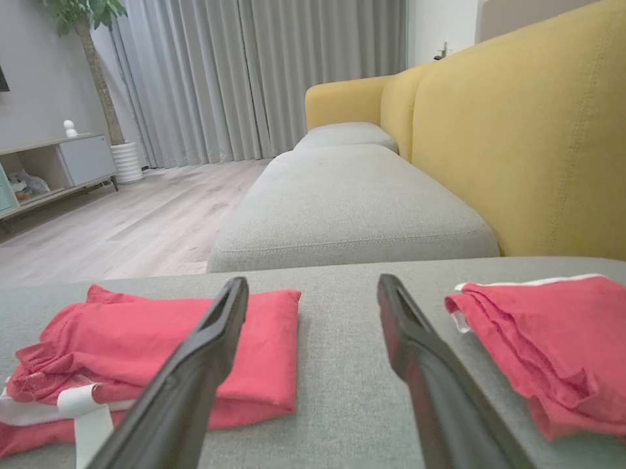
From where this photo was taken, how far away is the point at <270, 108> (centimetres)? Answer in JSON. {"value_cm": 347.9}
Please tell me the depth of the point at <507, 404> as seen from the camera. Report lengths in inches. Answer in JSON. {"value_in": 7.8}
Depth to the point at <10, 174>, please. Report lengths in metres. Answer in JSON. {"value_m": 2.153}
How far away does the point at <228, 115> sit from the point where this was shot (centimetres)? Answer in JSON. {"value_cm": 353.2}
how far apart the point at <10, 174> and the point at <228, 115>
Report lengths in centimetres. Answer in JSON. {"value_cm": 200.5}
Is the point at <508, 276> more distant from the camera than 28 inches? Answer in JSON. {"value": false}
